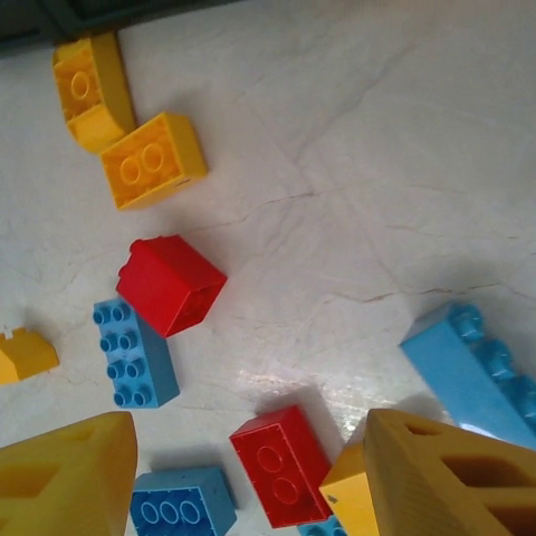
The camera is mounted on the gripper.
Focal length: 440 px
Hooking the long blue brick at (181, 501) and towing it leftward across the picture would take it which way, toward the centre or away from the centre?
Answer: Away from the centre.
If you spun the picture half a turn, which of the blue lego at (141, 371) or the long blue brick at (181, 501) would sit lower in the frame?
Answer: The blue lego.
Which direction of camera yaw, left or right, would bring the blue lego at (141, 371) closer to the middle of the image?
Answer: Left.
If the gripper drifted off the blue lego at (141, 371) and ended up over the red lego at (283, 457), which way did it drift, left or right?
Answer: Right.
To push the yellow brick at (17, 357) away from the long blue brick at (181, 501), which side of the yellow brick at (17, 357) does my hand go on, right or left, from the camera's view?
Answer: Right.
If you packed items into a bag while scanning the picture left to right, would the yellow brick at (17, 357) go in after the red lego at (283, 457)?
Answer: No.
